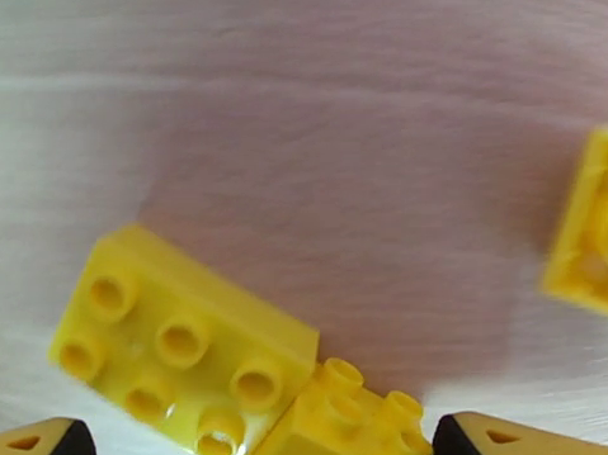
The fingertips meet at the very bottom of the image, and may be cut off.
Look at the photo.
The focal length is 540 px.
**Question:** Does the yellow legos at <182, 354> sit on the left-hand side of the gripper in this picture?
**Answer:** yes

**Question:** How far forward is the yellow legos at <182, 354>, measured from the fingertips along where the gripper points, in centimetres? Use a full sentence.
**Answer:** The forward offset of the yellow legos at <182, 354> from the gripper's fingertips along the gripper's pointing direction is 1.4 cm.

